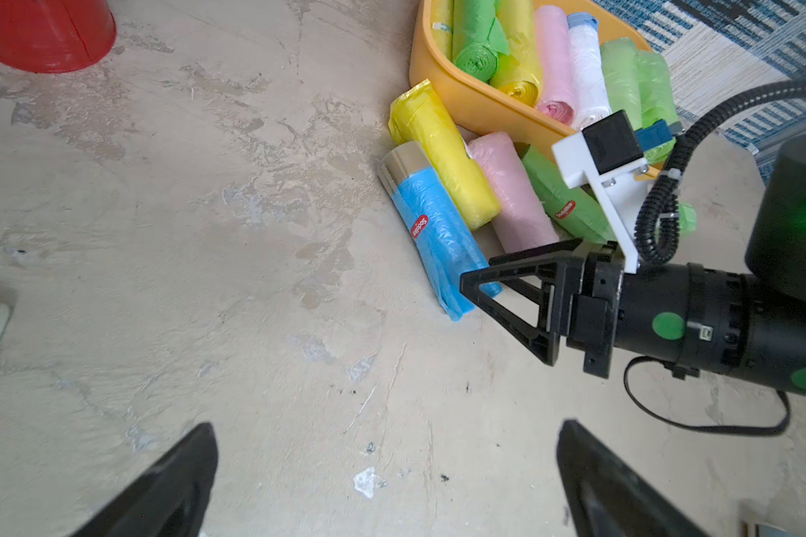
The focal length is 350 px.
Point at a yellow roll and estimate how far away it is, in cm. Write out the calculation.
Position in the image: (421, 121)
Edges: (402, 94), (480, 226)
Size in pixels = √((480 − 402)² + (226 − 94)²) = 153 px
Real size ≈ 13.6 cm
Depth = focal length × real size / size in pixels = 350 × 13.6 / 153 = 31.1 cm
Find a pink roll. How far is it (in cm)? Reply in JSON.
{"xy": [556, 101], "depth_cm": 32.8}
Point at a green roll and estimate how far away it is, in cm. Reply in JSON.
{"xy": [480, 41], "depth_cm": 32.4}
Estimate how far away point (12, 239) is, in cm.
21.8
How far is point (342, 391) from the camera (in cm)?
25.8
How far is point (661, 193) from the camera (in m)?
0.181
